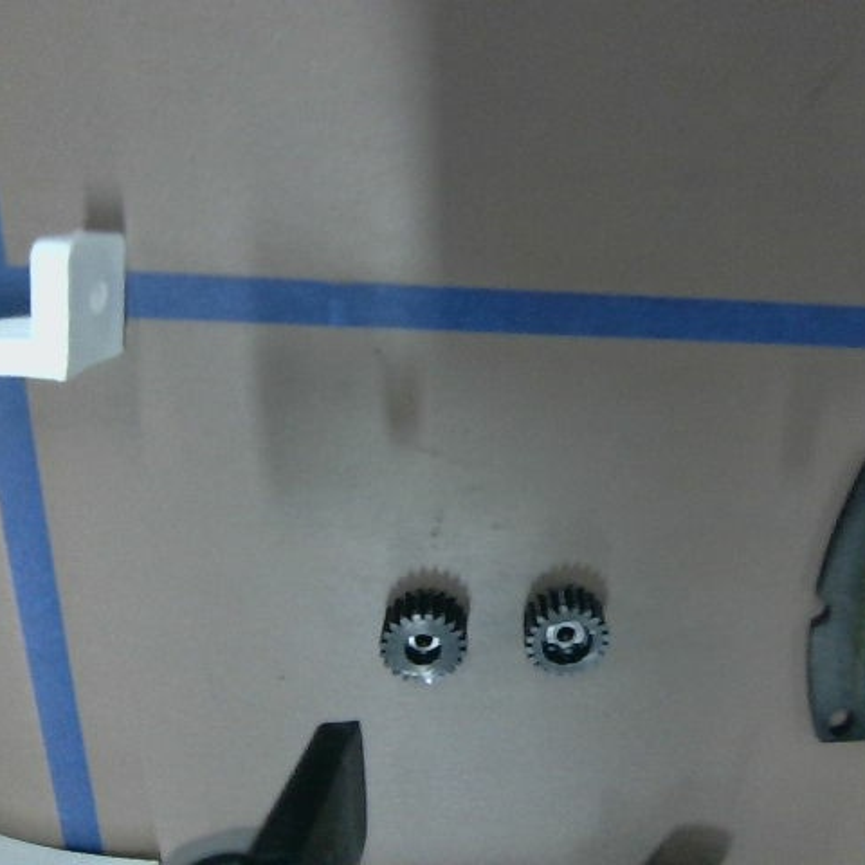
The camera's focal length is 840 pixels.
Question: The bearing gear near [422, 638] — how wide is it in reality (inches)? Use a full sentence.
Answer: Edge to edge, the bearing gear near [422, 638] spans 0.8in.

